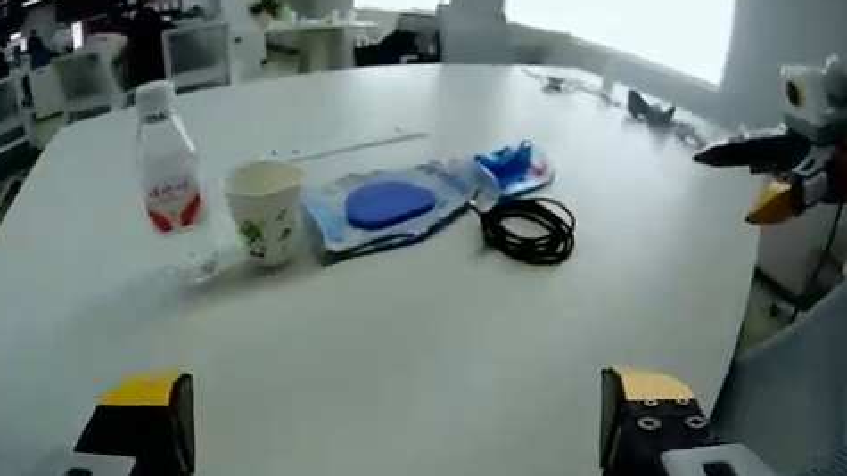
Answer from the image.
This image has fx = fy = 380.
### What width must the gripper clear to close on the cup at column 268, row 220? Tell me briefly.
My estimate is 5.9 cm.

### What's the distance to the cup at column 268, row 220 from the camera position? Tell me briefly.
30.7 cm or so.

